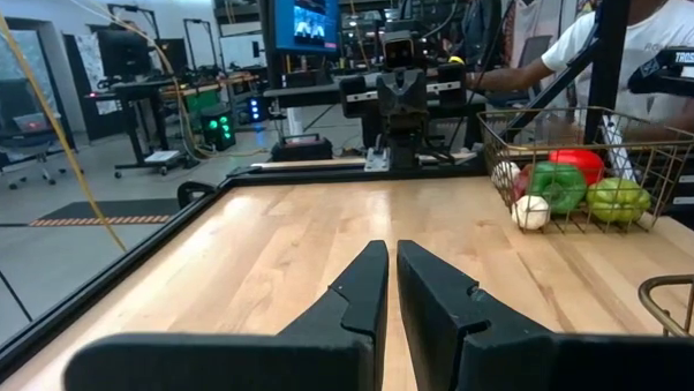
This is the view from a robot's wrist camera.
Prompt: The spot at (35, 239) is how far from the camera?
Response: 113.4 inches.

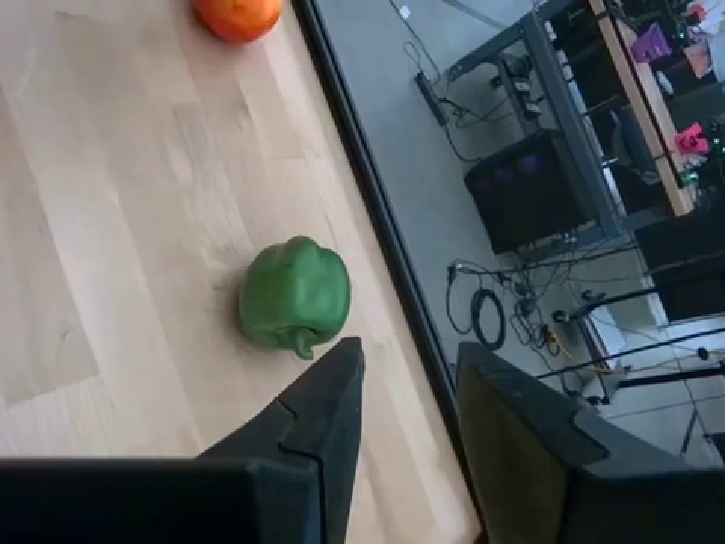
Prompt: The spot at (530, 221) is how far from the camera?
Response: 94.6 inches.

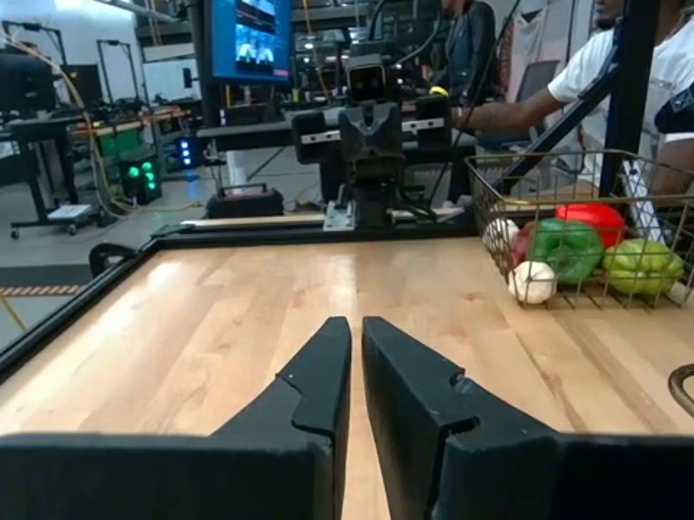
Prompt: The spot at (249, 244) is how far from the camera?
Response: 30.6 inches.

